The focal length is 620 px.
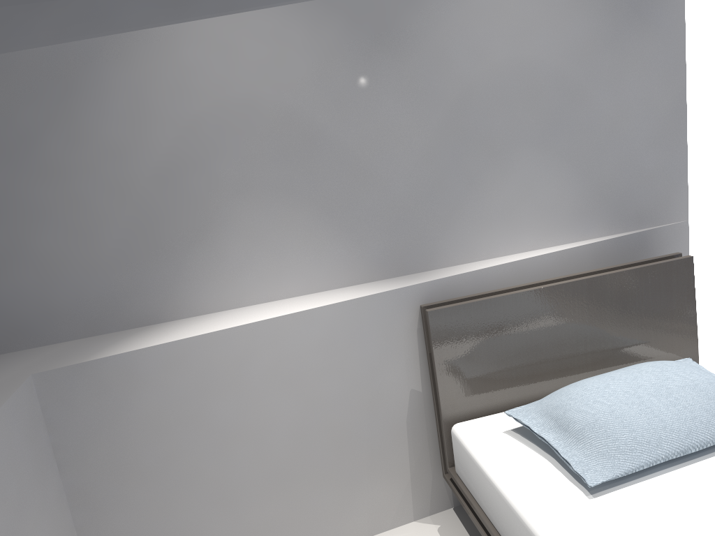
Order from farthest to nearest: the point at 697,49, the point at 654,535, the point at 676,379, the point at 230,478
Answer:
the point at 697,49
the point at 230,478
the point at 676,379
the point at 654,535

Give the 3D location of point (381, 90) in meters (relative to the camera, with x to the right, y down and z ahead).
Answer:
(0.08, -0.61, 2.12)

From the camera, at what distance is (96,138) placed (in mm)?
1961

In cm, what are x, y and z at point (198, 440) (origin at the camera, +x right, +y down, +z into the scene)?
(-51, 56, 199)

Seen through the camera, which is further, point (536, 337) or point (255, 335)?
point (536, 337)

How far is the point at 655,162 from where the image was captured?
2402mm

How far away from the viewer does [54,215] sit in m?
1.98

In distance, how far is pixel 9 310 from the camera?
6.59ft

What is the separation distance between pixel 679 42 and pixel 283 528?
2.29m

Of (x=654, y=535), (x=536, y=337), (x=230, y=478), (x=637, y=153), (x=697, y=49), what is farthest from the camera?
(x=697, y=49)

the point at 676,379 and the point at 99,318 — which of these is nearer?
the point at 676,379

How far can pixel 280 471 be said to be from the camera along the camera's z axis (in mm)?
2103

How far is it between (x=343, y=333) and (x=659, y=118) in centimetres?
147

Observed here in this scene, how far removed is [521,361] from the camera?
7.16 ft

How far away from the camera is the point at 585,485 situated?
1.70m

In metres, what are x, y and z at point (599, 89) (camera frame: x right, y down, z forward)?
(0.90, -0.66, 2.29)

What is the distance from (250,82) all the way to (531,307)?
4.01ft

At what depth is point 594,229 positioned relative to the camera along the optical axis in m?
2.40

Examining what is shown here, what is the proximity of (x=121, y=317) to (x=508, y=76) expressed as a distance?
1.59 meters

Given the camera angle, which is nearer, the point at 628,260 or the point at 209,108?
the point at 209,108

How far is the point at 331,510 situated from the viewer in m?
2.19

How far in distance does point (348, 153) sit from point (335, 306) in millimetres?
530

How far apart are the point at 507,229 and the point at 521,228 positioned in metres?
0.06
